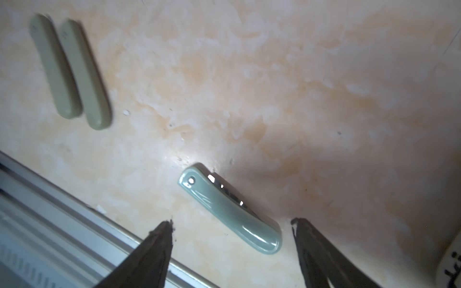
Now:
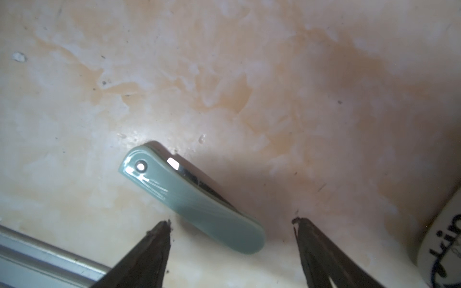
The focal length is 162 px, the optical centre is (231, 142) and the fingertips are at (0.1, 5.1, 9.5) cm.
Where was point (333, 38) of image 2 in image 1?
[328, 86]
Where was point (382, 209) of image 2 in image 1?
[393, 227]
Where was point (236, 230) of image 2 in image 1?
[258, 233]
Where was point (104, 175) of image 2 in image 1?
[167, 186]
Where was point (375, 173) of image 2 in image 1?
[380, 193]
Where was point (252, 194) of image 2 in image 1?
[270, 205]
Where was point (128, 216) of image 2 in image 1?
[180, 216]
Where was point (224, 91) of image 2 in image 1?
[247, 127]
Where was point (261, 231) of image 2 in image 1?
[278, 235]
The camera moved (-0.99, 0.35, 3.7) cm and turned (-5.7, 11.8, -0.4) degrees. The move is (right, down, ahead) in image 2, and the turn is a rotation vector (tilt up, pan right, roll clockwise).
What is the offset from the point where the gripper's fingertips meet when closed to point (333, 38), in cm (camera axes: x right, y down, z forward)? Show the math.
Same point in image 1: (328, 86)
Lens distortion: small
Without the rotation = (328, 86) rotated by (5.7, -11.8, 0.4) degrees = (290, 74)
Disparity in x = 290 - 333 = -43 px
Pixels from centre = 290 - 231 = 59 px
Depth = (focal length × move right - pixels from centre × move ahead) / disparity = (162 × (-0.99) - 59 × 3.7) / (-43) = (-160.38 - 218.3) / (-43) = -378.68 / (-43) = 8.8 cm
Right of the camera ≈ 5.6 cm
Down from the camera ≈ -5.3 cm
From the fingertips = (right, down, depth) - fingertips = (5.6, -5.3, 8.8) - (0.1, 5.1, 9.5) = (5.5, -10.4, -0.7) cm
Would closing now pinch that exact spot? no
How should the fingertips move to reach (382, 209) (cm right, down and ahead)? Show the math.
Same point in image 1: (393, 227)
Lens distortion: small
Without the rotation = (393, 227) rotated by (5.7, -11.8, 0.4) degrees = (332, 197)
Disparity in x = 332 - 382 = -50 px
Pixels from centre = 332 - 231 = 101 px
Depth = (focal length × move right - pixels from centre × move ahead) / disparity = (162 × (-0.99) - 101 × 3.7) / (-50) = (-160.38 - 373.7) / (-50) = -534.08 / (-50) = 10.7 cm
Right of the camera ≈ 10.1 cm
Down from the camera ≈ 4.2 cm
From the fingertips = (right, down, depth) - fingertips = (10.1, 4.2, 10.7) - (0.1, 5.1, 9.5) = (10.0, -0.9, 1.2) cm
Would closing now pinch that exact spot? no
